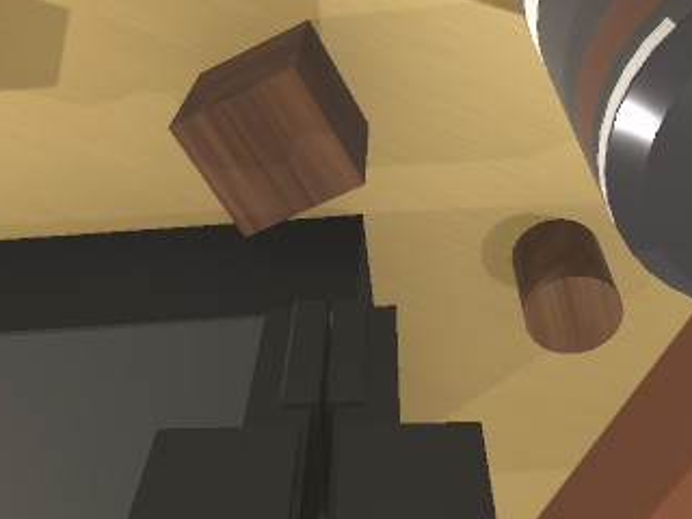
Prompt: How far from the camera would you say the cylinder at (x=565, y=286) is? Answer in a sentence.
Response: As far as I can tell, the cylinder at (x=565, y=286) is 239 mm from the camera.

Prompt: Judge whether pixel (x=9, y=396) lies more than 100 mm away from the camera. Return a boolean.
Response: True

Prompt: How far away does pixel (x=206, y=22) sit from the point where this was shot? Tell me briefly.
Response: The distance between the lens and pixel (x=206, y=22) is 232 mm.

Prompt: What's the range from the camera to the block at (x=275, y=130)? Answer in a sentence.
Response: The estimated depth of the block at (x=275, y=130) from the camera is 209 mm.

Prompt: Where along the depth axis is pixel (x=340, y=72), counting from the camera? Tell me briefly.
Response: In camera coordinates, pixel (x=340, y=72) has a depth of 238 mm.

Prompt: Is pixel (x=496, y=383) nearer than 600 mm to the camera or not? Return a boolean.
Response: True

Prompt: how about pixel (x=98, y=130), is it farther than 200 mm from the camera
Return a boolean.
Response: True

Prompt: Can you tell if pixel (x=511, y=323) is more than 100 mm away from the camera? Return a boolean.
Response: True

